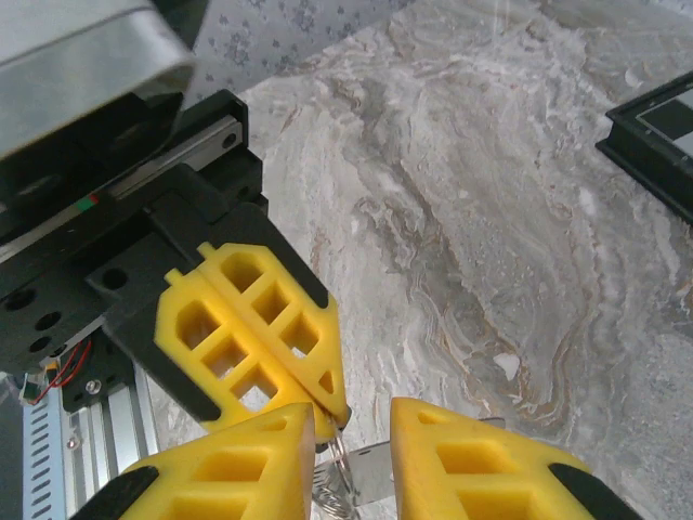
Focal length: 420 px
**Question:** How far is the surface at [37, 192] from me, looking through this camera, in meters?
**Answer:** Depth: 0.082 meters.

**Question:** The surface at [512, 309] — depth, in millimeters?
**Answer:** Roughly 357 millimeters from the viewpoint.

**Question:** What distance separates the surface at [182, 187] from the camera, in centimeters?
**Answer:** Roughly 11.7 centimeters from the viewpoint.

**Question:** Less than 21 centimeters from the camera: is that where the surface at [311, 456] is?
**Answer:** Yep

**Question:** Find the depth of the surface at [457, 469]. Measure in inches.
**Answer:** The depth is 2.9 inches.

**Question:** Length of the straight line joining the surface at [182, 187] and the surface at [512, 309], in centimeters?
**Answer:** About 31.0 centimeters, straight-line.

